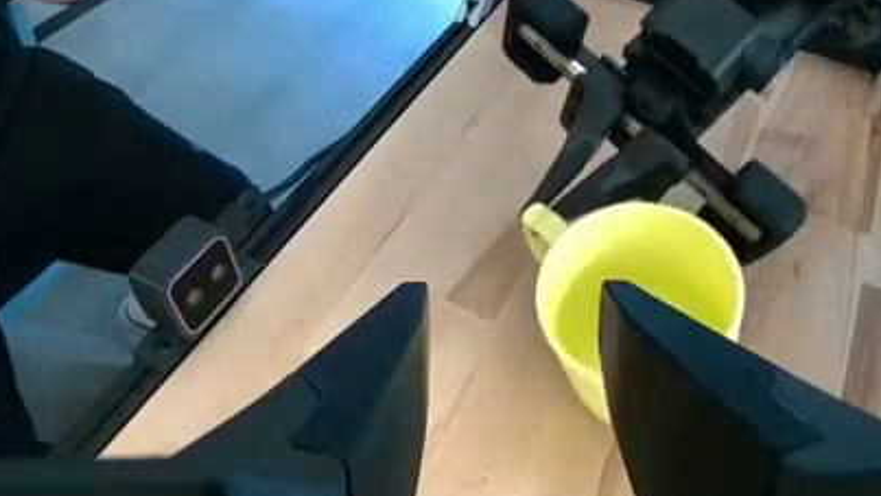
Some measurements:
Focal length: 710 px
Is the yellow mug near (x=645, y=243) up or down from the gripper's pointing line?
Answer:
For pointing at the yellow mug near (x=645, y=243), the required vertical shift in the gripper's own frame is down.
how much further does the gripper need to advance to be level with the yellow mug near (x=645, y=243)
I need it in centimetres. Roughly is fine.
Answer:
About 18 centimeters.
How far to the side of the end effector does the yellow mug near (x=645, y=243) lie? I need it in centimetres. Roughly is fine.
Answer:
Roughly 7 centimeters right for the yellow mug near (x=645, y=243).
